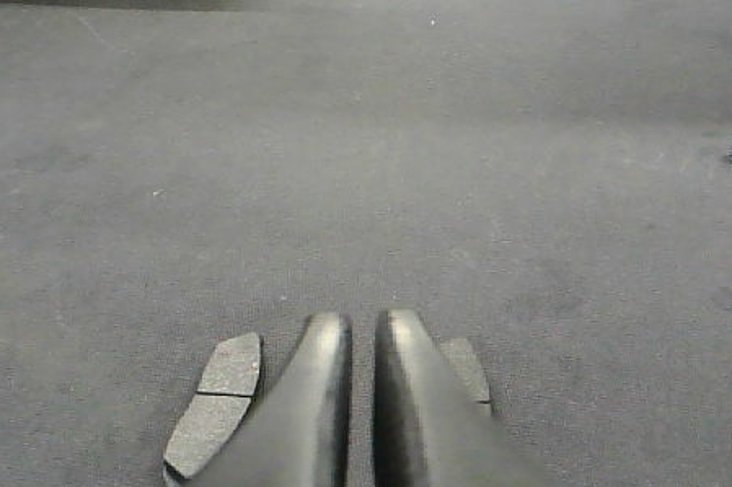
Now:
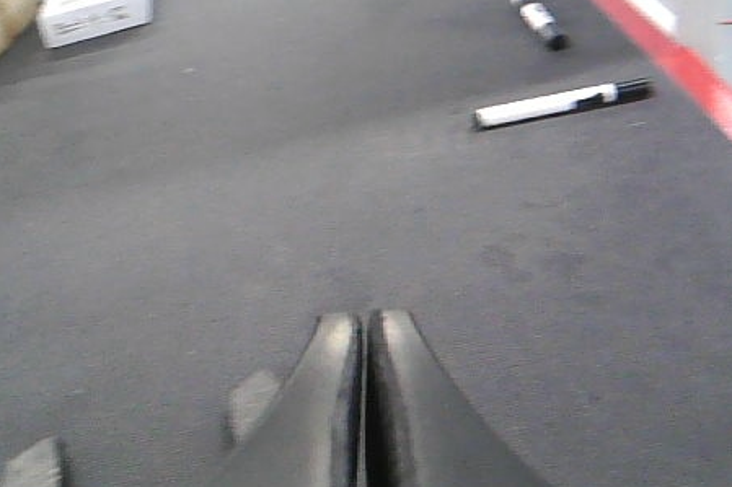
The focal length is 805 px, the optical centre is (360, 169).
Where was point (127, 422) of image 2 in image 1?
hidden
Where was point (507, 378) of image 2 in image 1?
[721, 431]
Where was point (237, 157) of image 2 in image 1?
[468, 120]
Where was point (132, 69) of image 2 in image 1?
[379, 8]
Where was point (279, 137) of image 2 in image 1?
[514, 112]
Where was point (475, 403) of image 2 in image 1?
[680, 444]
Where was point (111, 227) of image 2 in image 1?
[337, 155]
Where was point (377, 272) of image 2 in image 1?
[595, 278]
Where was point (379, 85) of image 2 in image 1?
[629, 86]
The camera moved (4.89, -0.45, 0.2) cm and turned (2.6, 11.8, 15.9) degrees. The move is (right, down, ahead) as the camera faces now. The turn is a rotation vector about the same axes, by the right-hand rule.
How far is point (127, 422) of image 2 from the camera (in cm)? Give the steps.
Match in image 1: hidden, so can't triangulate
Depth ≈ 47.4 cm
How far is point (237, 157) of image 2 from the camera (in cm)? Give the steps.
Match in image 1: (468, 120)
Lens distortion: small
Corrected for the turn = (468, 120) rotated by (-2.6, -11.8, -15.9) degrees = (291, 152)
Shift in x = 291 - 237 = 54 px
Pixels from centre = 291 - 360 = -69 px
Depth = (focal length × move right - pixels from centre × move ahead) / shift = (805 × 4.89 - (-69) × 0.2) / 54 = (3936.45 - (-13.8)) / 54 = 3950.25 / 54 = 73.2 cm
